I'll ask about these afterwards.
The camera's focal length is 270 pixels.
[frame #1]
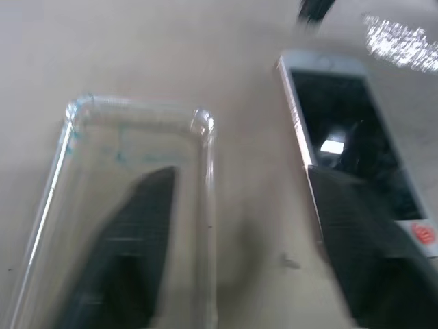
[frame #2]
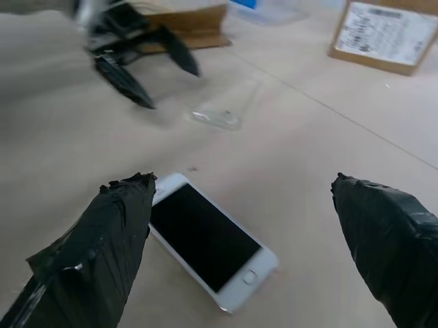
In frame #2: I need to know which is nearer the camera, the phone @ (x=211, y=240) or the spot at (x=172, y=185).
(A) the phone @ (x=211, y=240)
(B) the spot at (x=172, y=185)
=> A
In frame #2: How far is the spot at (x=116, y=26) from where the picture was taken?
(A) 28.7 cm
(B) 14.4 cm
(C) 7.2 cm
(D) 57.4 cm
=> A
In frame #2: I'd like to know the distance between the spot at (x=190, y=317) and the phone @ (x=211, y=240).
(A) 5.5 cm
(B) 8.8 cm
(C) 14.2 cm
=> A
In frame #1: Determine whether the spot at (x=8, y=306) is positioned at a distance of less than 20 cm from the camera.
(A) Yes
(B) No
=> A
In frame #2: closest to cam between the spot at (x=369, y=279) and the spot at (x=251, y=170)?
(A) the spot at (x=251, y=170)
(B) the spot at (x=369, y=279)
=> B
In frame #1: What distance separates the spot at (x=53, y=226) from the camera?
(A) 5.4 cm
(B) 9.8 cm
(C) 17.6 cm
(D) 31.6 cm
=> B
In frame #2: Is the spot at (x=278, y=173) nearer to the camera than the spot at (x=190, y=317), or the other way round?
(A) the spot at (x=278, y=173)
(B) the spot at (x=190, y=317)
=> B
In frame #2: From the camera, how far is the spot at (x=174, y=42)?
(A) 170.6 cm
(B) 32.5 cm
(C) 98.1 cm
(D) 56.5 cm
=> B
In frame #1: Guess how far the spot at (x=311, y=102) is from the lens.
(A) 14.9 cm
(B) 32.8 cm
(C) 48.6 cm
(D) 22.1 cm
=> A
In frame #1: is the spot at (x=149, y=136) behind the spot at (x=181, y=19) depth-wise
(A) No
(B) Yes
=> A
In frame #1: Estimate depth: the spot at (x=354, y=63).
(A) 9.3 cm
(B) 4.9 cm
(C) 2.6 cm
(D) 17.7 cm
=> D
